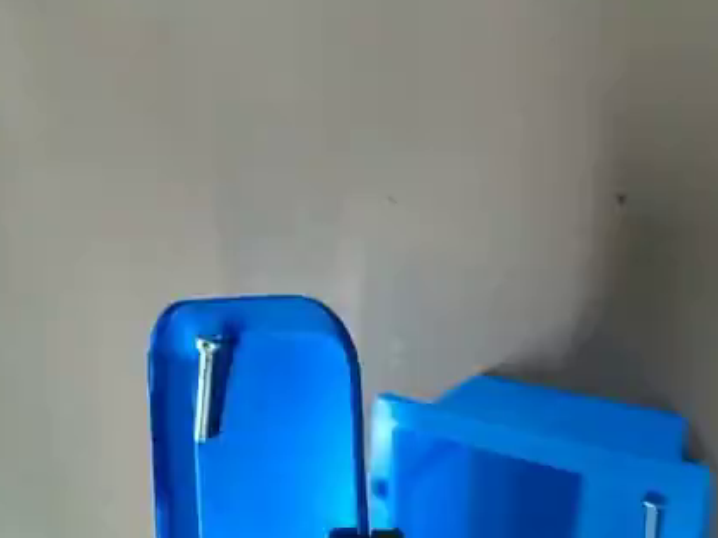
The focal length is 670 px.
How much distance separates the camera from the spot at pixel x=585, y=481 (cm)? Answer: 27.6 centimetres
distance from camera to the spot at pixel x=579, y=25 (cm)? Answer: 25.8 centimetres
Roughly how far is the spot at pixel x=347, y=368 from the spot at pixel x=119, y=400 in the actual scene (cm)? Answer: 30.7 centimetres
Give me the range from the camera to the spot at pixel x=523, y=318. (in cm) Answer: 28.3 centimetres
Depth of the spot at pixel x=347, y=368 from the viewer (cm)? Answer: 16.5 centimetres
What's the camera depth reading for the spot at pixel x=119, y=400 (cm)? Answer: 42.8 centimetres
